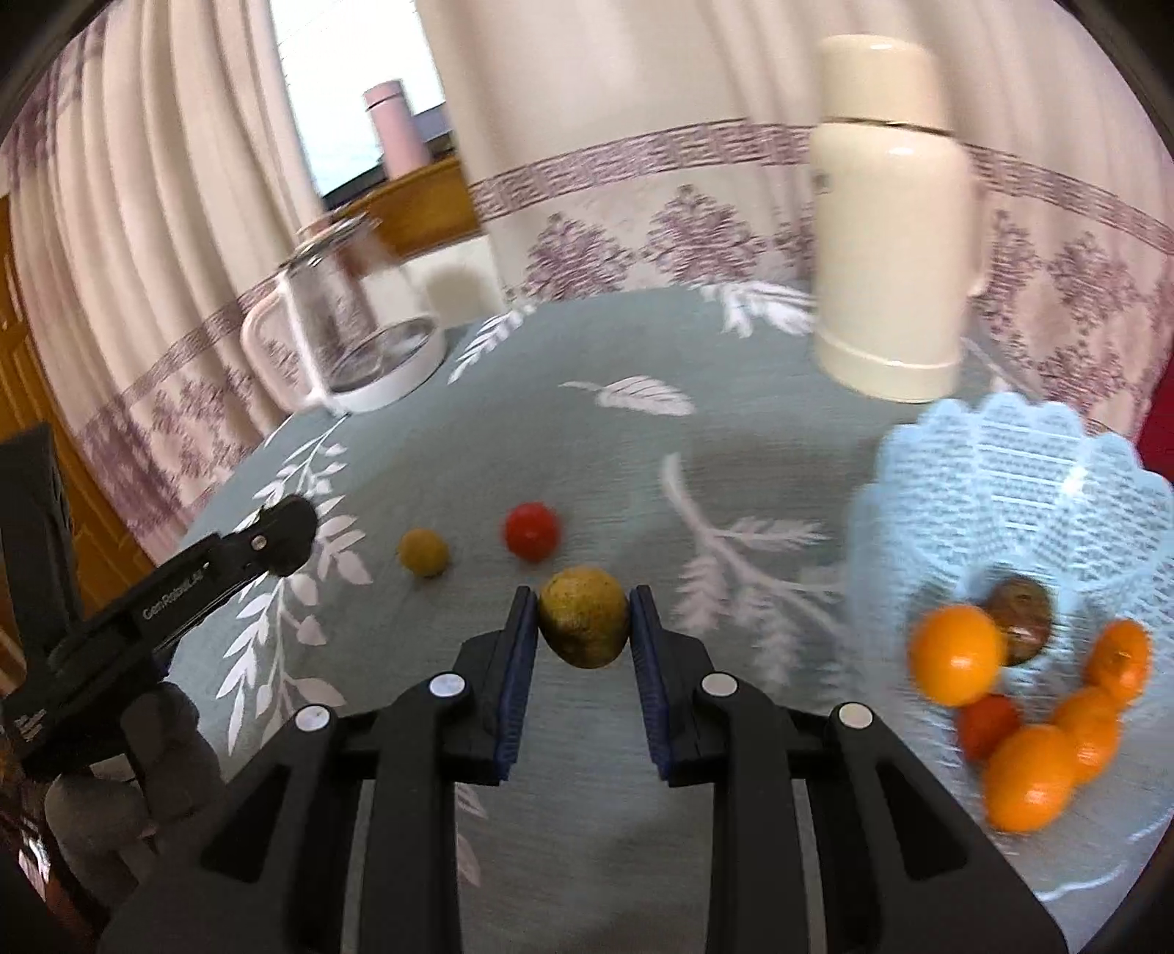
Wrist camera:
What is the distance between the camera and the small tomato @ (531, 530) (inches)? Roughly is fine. It's about 9in away.
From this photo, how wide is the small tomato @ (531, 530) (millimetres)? It measures about 30mm.
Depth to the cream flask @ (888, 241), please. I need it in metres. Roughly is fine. Estimated at 0.19m.
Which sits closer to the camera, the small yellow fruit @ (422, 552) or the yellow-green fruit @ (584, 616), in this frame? Should be the yellow-green fruit.
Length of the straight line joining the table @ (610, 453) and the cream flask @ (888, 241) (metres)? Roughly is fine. Just about 0.22m.
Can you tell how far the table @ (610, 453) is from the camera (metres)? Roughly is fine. The table @ (610, 453) sits about 0.27m away.
